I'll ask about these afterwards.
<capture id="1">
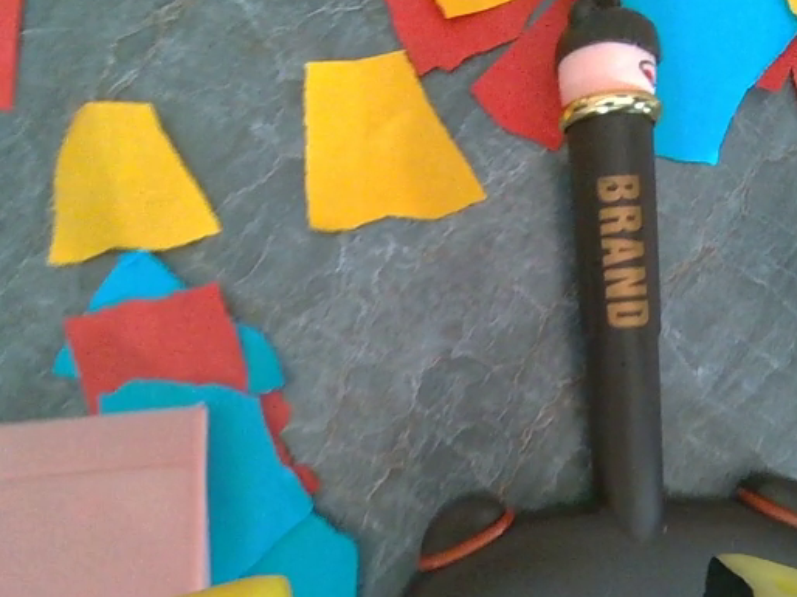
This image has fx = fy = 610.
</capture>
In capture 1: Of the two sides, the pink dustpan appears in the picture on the left.
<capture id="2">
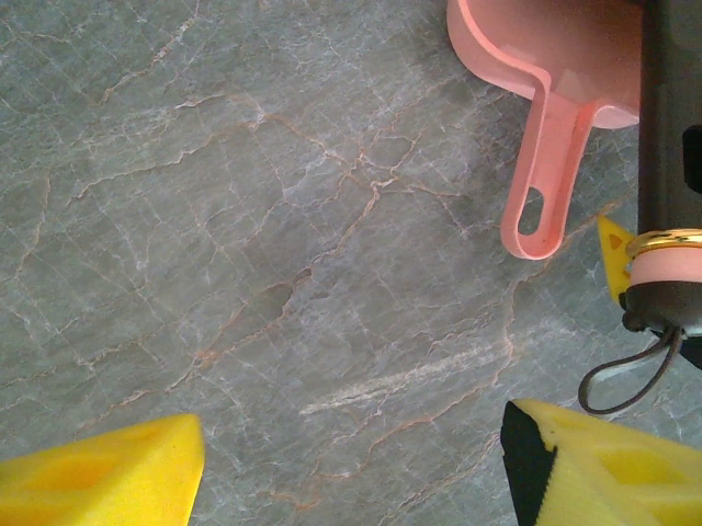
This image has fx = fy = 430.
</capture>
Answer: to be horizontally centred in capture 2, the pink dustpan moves left.
